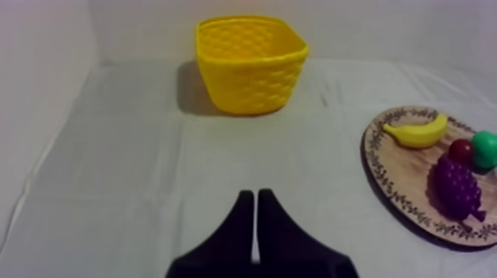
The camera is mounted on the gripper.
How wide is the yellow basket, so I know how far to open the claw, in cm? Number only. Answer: 17.2
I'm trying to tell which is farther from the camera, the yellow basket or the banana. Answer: yellow basket
